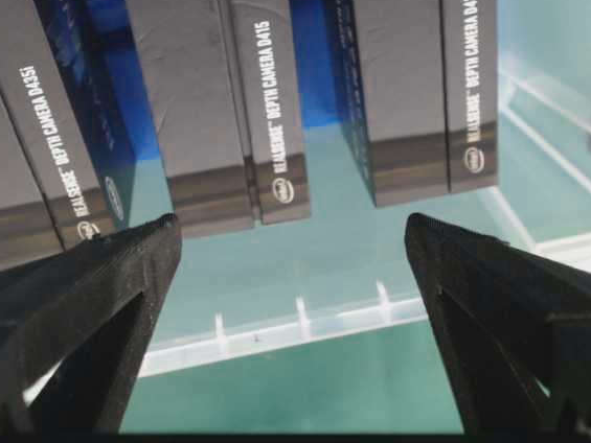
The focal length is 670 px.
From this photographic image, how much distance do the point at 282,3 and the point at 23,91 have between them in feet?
0.314

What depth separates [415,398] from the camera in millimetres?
505

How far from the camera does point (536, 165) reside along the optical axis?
29.4cm

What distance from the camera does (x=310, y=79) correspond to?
330 mm

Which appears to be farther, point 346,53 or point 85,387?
point 346,53

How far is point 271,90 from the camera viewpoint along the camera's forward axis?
242 millimetres

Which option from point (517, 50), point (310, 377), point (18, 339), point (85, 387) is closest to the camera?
point (18, 339)

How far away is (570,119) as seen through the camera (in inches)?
11.66

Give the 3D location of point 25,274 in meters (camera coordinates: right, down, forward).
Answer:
(-0.046, 0.009, 0.114)

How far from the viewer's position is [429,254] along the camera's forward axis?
14.7 cm

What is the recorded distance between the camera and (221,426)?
492mm

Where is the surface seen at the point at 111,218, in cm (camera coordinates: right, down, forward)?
(-7.3, -0.1, 26.2)

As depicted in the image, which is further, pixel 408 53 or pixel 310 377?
pixel 310 377

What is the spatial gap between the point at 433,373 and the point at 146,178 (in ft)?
0.891

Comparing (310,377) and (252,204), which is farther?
(310,377)

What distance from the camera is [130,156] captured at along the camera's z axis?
0.328 m

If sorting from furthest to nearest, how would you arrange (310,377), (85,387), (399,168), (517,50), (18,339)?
(310,377), (517,50), (399,168), (85,387), (18,339)

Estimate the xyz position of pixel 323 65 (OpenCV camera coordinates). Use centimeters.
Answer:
(1.4, -7.7, 32.5)

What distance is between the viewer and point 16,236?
259 mm

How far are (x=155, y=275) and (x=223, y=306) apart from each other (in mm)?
130

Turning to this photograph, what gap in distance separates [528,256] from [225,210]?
15.7 centimetres

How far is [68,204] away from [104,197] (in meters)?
0.014

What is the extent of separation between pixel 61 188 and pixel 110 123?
0.179ft
